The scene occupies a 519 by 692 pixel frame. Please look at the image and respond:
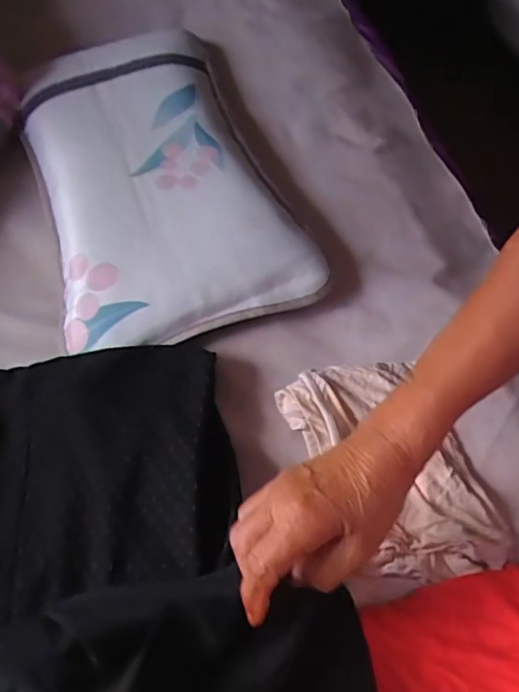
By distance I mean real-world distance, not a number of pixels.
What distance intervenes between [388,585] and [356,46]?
68.8 cm

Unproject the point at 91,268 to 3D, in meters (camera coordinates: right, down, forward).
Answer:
(-0.159, -0.073, 0.526)

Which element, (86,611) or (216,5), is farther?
(216,5)

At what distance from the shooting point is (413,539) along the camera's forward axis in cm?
43.4

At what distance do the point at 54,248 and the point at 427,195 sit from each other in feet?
1.362

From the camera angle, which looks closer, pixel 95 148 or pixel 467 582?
pixel 467 582

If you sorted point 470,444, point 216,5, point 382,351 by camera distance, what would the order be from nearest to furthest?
point 470,444
point 382,351
point 216,5

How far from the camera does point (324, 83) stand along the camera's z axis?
712 millimetres

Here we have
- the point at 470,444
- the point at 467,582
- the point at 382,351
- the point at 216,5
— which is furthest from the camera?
the point at 216,5

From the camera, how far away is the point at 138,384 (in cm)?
48.1

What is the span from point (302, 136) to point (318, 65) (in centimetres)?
14.1

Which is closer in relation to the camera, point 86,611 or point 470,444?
point 86,611

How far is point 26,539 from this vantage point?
1.371 ft

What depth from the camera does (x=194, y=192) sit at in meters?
0.564

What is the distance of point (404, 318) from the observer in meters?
0.541

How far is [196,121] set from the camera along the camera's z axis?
23.79 inches

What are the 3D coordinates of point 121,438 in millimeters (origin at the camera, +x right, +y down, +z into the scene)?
(-113, 76, 452)

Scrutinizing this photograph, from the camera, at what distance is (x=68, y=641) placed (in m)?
0.360

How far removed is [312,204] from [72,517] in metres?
0.387

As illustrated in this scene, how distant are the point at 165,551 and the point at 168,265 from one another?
0.257m

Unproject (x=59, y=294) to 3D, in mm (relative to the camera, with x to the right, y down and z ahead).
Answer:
(-200, -51, 554)

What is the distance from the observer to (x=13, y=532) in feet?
1.378

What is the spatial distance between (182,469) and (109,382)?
0.358ft
